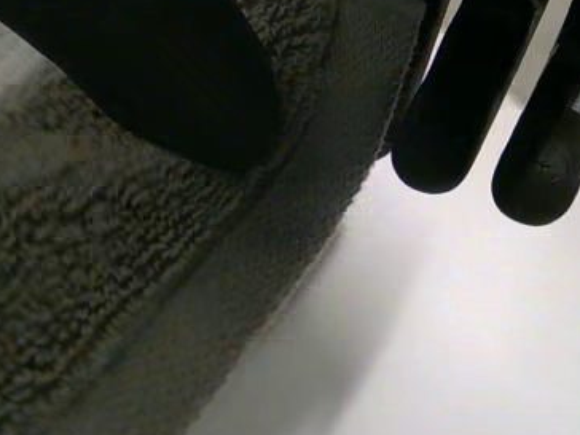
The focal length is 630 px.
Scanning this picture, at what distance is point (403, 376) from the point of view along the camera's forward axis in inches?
10.10

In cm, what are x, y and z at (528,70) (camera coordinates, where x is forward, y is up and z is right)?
(54.6, 13.2, 21.4)

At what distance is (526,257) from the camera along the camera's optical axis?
1.219 ft

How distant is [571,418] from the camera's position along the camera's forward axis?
29.5cm

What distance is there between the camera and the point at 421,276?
1.000 ft

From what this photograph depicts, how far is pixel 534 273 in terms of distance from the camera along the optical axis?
14.32 inches

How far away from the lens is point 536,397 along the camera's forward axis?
28.9cm

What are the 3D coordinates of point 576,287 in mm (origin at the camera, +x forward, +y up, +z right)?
(381, -44, 180)

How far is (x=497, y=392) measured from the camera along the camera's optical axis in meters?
0.278

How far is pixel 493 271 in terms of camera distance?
0.341 m

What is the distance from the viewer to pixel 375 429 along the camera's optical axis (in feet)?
0.767

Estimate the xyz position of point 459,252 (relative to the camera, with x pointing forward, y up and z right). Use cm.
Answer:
(33.7, -1.9, 9.3)
